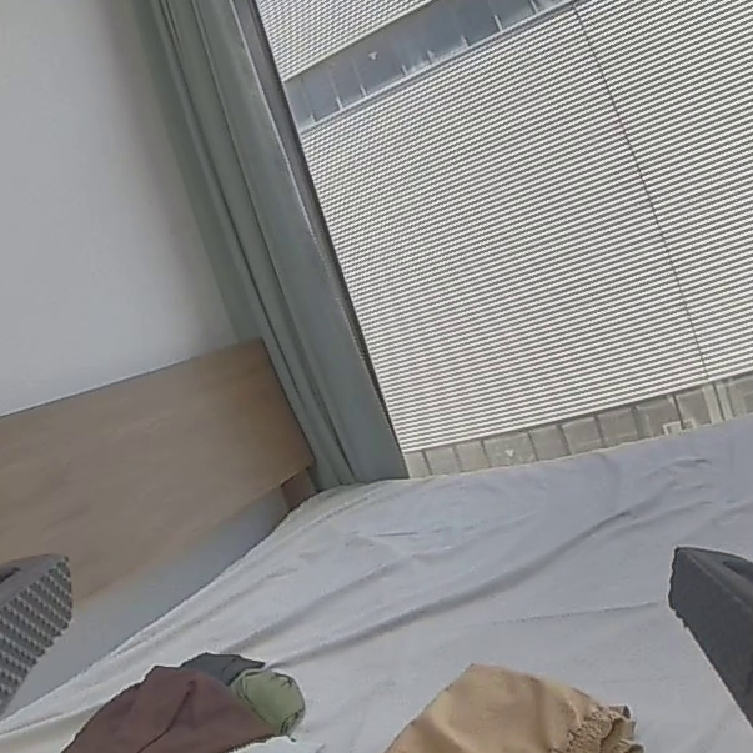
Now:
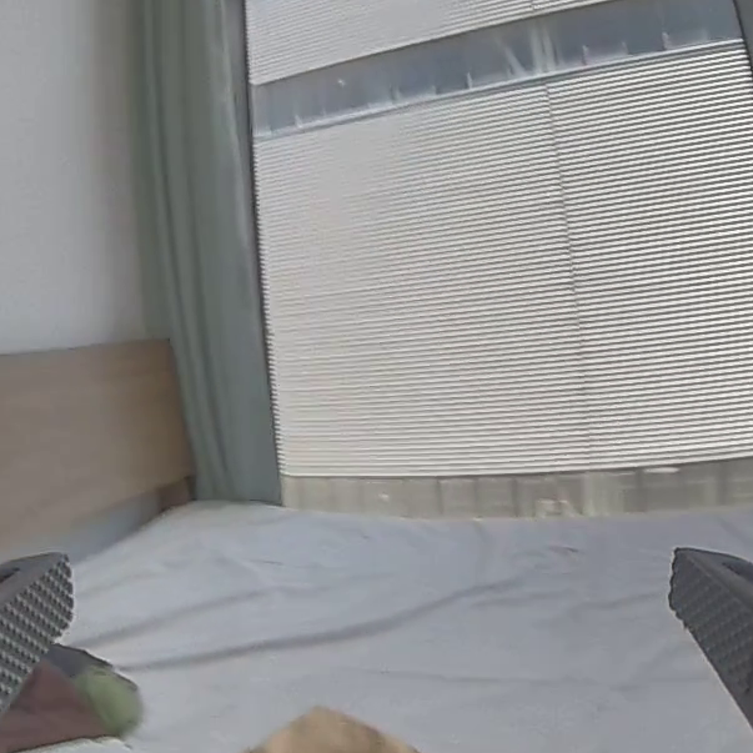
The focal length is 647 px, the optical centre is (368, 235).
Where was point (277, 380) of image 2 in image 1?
[374, 358]
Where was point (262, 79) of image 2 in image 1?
[293, 71]
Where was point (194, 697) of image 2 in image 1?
[352, 680]
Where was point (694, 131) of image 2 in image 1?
[734, 21]
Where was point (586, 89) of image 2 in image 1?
[615, 4]
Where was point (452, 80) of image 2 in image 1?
[480, 26]
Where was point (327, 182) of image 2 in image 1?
[383, 157]
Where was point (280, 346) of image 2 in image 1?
[370, 324]
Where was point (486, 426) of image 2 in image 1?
[590, 359]
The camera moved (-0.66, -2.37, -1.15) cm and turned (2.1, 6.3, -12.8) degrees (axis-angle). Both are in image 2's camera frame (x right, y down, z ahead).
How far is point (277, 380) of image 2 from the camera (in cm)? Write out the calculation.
Same point in image 1: (374, 358)
Lens distortion: small
Without the rotation = (374, 358) rotated by (-2.1, -6.3, 12.8) degrees = (272, 374)
Shift in y = 374 − 380 = -6 px, too small to triangulate
Estimated depth ≈ 178.7 cm
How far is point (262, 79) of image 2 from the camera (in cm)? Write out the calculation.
Same point in image 1: (293, 71)
Lens distortion: small
Without the rotation = (293, 71) rotated by (-2.1, -6.3, 12.8) degrees = (257, 73)
Shift in y = 73 − 79 = -6 px, too small to triangulate
Estimated depth ≈ 192.8 cm
